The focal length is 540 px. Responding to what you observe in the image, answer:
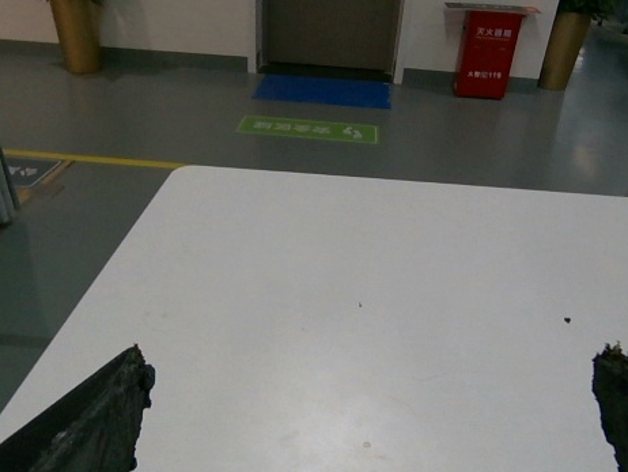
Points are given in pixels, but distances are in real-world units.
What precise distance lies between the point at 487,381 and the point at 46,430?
38.2 centimetres

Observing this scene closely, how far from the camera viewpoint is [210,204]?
653mm

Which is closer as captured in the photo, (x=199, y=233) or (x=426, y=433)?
(x=426, y=433)

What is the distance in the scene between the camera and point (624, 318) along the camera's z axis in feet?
1.62

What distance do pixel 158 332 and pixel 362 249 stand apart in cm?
23.3

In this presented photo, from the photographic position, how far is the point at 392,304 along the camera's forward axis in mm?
494

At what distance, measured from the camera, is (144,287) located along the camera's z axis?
499 mm

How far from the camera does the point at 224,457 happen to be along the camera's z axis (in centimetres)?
33.3

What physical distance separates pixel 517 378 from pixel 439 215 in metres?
0.28

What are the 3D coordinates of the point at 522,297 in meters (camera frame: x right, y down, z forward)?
(0.199, 0.059, 0.515)

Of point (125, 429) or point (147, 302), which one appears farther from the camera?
point (147, 302)

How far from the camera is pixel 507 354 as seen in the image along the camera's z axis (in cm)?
43.7

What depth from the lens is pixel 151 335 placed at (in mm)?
440

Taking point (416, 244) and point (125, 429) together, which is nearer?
point (125, 429)

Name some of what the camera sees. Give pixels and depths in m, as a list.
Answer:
- bare white table (398, 275): 0.538 m

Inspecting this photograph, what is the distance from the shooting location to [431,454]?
34.2cm

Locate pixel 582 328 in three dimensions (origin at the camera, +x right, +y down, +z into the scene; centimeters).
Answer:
(23.9, 8.2, 47.7)

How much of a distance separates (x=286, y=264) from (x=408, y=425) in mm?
228
